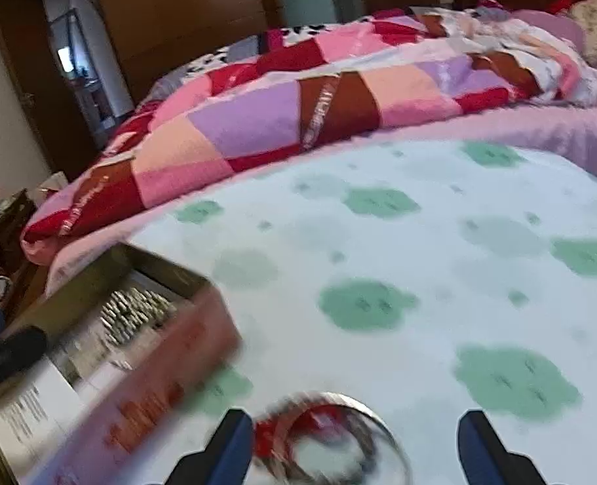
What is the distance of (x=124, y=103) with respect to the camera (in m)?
4.26

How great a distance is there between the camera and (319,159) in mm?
442

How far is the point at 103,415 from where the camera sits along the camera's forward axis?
0.18 meters

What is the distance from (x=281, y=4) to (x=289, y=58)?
78.09 inches

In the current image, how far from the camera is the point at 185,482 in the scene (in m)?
0.08

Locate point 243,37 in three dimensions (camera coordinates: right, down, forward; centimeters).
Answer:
(-47.9, -166.9, 292.7)

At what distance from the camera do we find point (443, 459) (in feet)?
0.52

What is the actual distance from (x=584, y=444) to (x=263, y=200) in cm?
34.3

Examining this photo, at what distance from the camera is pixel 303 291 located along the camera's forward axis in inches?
11.12

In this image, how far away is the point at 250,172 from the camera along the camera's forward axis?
0.85 meters

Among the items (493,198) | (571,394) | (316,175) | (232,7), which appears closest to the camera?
(571,394)

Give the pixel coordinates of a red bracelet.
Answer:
(290, 425)

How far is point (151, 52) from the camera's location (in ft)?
9.41

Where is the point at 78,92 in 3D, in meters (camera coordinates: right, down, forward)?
(-2.341, -1.681, 3.608)

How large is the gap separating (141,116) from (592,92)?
57.98 inches

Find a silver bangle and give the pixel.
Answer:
(388, 458)

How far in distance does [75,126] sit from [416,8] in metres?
3.21

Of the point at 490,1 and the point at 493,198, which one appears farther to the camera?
the point at 490,1

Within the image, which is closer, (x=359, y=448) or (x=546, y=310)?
(x=359, y=448)
